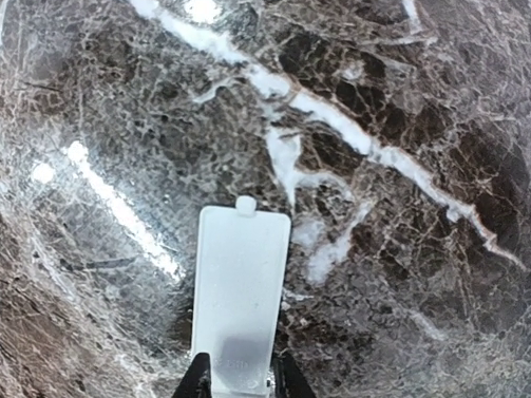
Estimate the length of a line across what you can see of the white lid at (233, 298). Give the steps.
Real span ≈ 2.4 cm
Edges: (195, 296), (279, 302)
Span in pixels = sqrt((279 - 195)^2 + (302 - 296)^2) = 84 px
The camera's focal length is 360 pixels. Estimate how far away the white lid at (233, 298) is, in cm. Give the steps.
Distance from the camera = focal length * real span / span in pixels = 360 * 2.4 / 84 = 10.3 cm
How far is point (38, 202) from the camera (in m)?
0.101
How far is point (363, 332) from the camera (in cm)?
9.6
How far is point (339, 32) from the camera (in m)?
0.088
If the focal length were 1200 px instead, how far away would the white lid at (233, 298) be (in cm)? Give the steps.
Distance from the camera = focal length * real span / span in pixels = 1200 * 2.4 / 84 = 34.3 cm
